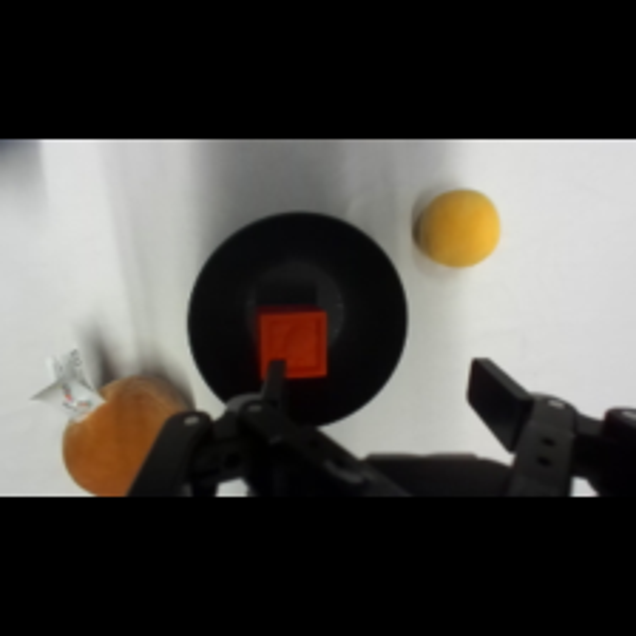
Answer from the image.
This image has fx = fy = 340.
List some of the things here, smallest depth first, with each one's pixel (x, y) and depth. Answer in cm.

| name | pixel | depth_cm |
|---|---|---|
| red square block | [296, 336] | 27.0 |
| yellow ball | [461, 228] | 27.9 |
| black bowl | [327, 262] | 30.4 |

